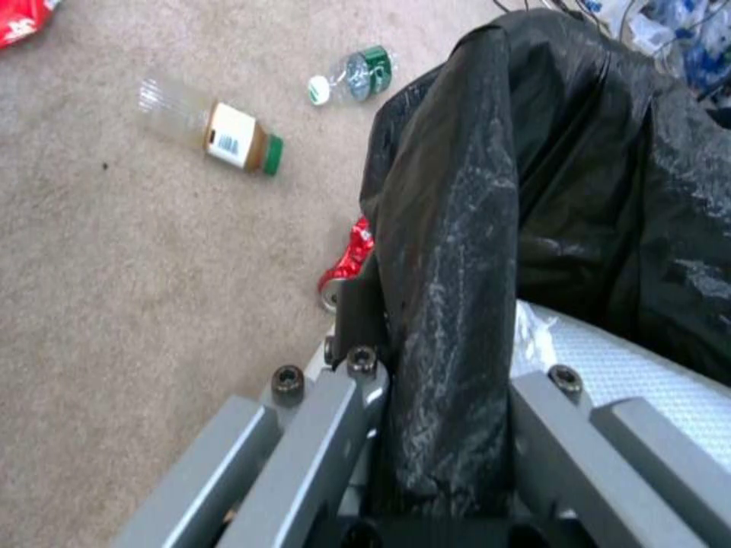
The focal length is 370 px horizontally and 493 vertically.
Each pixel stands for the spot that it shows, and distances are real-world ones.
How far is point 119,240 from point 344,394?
1.313ft

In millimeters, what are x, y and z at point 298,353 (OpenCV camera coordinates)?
(-80, 71, 441)

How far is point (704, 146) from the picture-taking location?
16.5cm

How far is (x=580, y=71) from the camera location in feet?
0.500

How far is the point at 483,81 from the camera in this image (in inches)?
4.23

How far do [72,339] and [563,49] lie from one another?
41.8 centimetres

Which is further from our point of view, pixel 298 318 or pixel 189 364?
pixel 298 318

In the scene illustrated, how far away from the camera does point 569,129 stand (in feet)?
0.542

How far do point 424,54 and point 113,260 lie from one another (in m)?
0.692

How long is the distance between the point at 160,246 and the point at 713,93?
2.679 metres

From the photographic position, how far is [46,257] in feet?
1.163

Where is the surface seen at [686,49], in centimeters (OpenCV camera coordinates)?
(172.8, -90.9, 198.7)

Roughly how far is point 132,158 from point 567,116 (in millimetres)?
452

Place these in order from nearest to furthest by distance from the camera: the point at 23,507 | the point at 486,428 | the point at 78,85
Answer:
the point at 486,428 < the point at 23,507 < the point at 78,85

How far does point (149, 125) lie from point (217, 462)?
18.78 inches

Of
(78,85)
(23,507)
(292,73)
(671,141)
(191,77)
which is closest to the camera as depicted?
(671,141)

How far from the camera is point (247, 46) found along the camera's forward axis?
58.0 cm

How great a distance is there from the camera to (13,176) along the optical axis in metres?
0.365

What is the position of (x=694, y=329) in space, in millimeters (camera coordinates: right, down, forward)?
(154, 20, 173)

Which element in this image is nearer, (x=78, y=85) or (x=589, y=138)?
(x=589, y=138)

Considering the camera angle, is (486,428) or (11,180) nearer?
(486,428)

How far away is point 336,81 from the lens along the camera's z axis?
0.614m

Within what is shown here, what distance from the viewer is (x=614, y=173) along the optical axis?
0.174m
